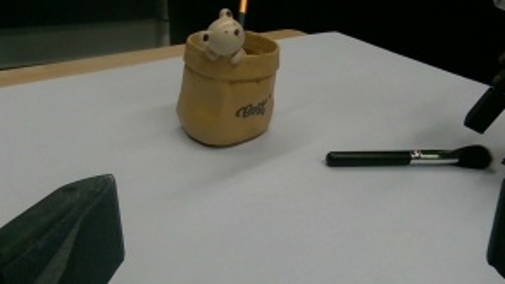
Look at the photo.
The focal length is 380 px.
| the holder at (x=226, y=93) width (real) (cm) | 7.6 |
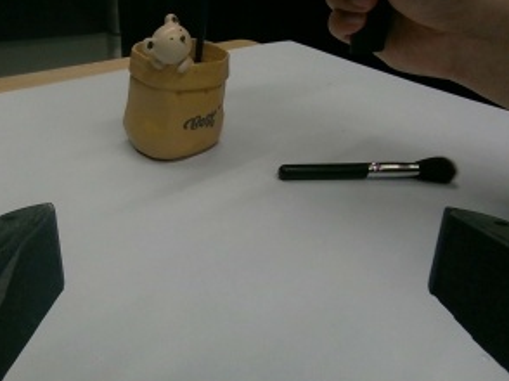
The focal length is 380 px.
| the pot at (x=173, y=108) width (real) (cm) | 7.4 |
